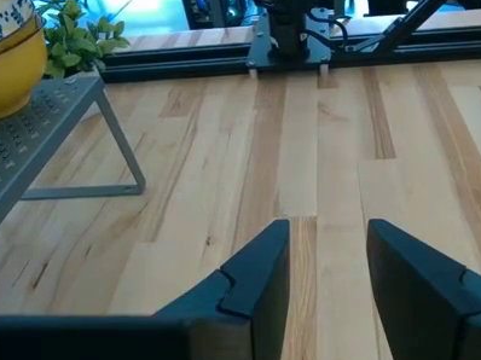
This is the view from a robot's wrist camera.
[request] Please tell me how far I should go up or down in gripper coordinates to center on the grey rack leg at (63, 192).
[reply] You'd move 11.6 centimetres down.
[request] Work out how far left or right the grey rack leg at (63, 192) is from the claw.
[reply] 27.2 centimetres to the left, roughly.
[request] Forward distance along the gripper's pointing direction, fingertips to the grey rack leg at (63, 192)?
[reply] 30.5 centimetres along the approach axis.
